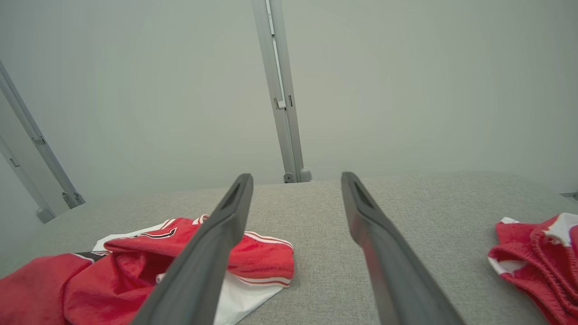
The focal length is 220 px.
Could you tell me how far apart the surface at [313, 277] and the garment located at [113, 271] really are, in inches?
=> 8.2 in.
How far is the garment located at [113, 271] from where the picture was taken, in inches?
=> 8.6 in.
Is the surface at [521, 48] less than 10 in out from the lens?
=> No.
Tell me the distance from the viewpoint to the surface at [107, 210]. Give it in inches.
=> 19.4 in.
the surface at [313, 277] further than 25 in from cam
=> No.
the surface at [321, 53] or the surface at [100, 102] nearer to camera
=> The surface at [321, 53].
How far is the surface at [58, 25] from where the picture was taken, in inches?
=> 26.1 in.
